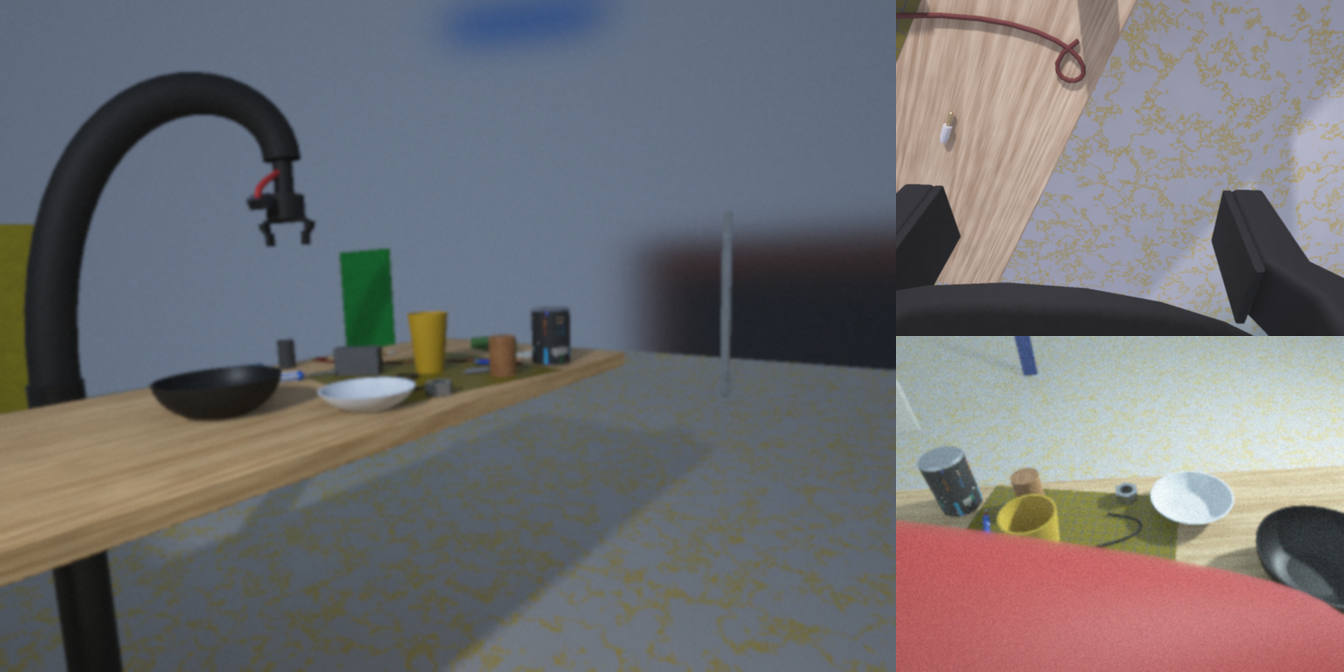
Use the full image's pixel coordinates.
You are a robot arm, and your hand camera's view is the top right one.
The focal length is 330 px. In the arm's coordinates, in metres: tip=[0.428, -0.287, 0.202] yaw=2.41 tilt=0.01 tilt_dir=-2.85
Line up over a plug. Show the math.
Plug: at (946, 129)
Going straight down, the gripper lands at: (1109, 31)
Error right in the image ≈ -0.177 m
Error up in the image ≈ -0.100 m
Image right, in the arm's axes = (cos(yaw), sin(yaw)) = (cos(2.41), sin(2.41)) = (-0.744, 0.668)
Image up, in the arm's axes = (-sin(yaw), cos(yaw)) = (-0.668, -0.744)
Move = error right · image right + error up · image up = -0.177 · (-0.744, 0.668) + (-0.100) · (-0.668, -0.744) = (0.198, -0.044) m
New position = tip + move = (0.428, -0.287) + (0.198, -0.044) = (0.626, -0.331) m
Length of the move = √(0.198² + (-0.044)²) = 0.203 m
Lined up to begin with (within 0.02 m)? 0.203 ≥ 0.02, so no
